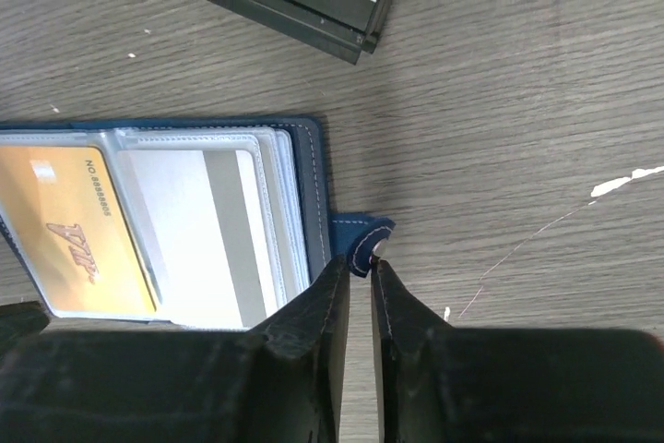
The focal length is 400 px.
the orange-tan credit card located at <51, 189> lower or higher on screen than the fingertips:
Higher.
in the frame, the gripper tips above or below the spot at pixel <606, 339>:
Above.
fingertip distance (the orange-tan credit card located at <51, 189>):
5.3 in.
